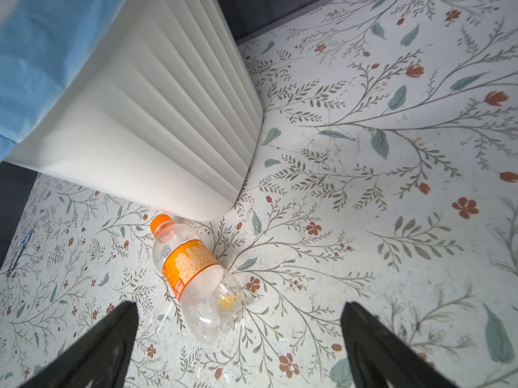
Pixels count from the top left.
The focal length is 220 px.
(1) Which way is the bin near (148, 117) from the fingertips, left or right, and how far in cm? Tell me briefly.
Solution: Maybe 6.0 centimetres to the left.
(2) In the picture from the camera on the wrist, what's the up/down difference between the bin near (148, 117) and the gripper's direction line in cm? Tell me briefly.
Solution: It's 6.2 centimetres up.
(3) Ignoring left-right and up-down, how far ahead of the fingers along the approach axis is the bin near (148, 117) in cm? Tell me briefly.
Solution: 9.0 centimetres along the approach axis.
